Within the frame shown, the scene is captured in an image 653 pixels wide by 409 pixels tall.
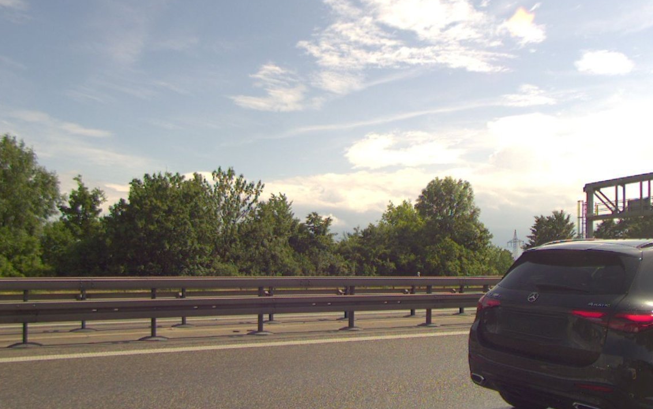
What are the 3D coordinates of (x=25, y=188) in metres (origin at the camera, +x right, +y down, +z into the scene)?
(-17.89, -0.92, 33.78)

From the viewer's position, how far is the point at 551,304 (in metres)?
3.97

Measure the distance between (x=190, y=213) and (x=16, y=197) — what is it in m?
10.0

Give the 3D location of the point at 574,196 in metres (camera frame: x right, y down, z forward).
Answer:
(20.36, -0.56, 46.98)

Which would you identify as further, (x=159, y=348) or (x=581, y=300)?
(x=159, y=348)

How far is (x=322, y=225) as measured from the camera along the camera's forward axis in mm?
43278

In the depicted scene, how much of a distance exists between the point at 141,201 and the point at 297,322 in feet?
75.1

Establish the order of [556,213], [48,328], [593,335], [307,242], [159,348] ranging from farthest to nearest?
[556,213], [307,242], [48,328], [159,348], [593,335]

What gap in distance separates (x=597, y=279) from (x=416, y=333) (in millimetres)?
6560

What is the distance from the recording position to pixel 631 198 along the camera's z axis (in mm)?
44474

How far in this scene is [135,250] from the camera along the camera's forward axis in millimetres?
32492

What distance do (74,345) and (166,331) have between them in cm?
182

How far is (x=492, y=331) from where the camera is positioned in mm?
4325

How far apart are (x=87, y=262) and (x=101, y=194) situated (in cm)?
1531

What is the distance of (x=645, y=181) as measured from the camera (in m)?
43.3

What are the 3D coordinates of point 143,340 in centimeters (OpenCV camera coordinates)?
(-298, 212, 908)

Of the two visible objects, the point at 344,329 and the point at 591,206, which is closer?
the point at 344,329

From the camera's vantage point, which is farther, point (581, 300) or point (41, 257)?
point (41, 257)

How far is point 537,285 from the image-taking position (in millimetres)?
4178

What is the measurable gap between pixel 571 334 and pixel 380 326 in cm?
732

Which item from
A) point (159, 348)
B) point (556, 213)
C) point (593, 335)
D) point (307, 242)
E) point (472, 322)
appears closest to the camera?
point (593, 335)

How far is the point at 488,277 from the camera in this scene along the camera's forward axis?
4477mm

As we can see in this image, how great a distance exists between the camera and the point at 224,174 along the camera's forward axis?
3960cm
